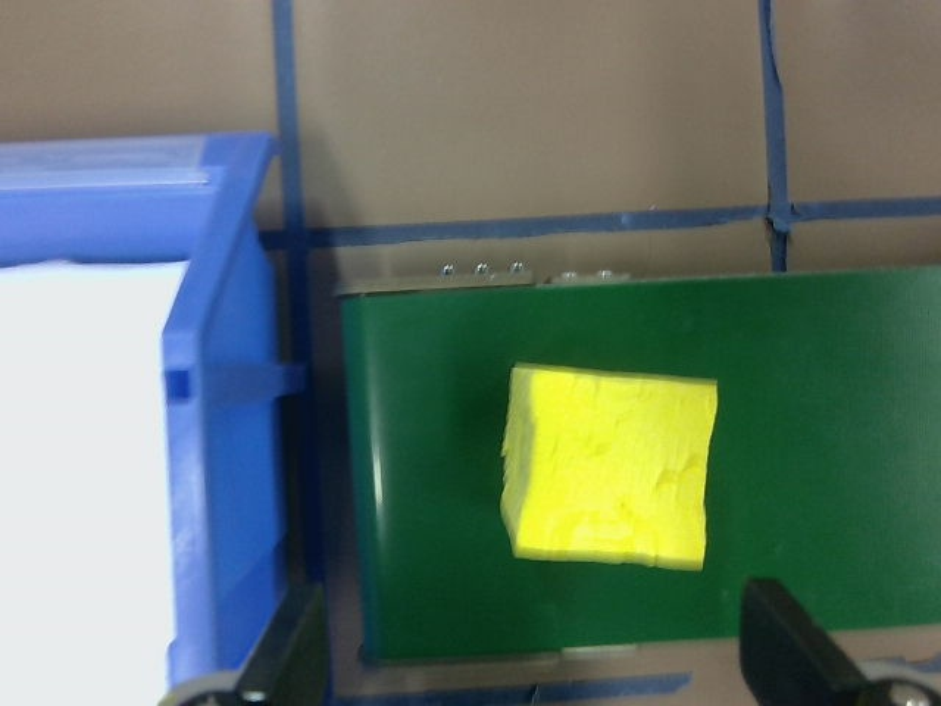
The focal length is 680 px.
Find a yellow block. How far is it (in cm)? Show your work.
Position in the image: (606, 449)
Endpoints: (599, 561), (614, 373)
Apparent size = √((614 − 599)² + (561 − 373)²) = 189 px
Real size ≈ 6.2 cm
Distance = focal length × real size ÷ apparent size = 680 × 6.2 ÷ 189 = 22.3 cm
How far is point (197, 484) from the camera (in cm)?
20.5
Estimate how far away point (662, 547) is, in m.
0.227
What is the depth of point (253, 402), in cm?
25.7
